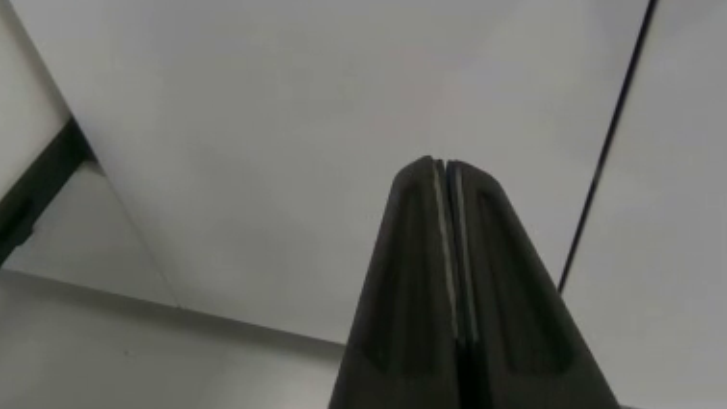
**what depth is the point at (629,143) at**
Approximately 15.2 inches

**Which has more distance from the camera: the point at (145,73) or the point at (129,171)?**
The point at (129,171)

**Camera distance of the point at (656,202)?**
Approximately 16.5 inches

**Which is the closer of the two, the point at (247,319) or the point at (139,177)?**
The point at (139,177)

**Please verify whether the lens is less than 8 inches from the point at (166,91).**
No

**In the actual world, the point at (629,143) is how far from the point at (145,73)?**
Approximately 12.9 inches

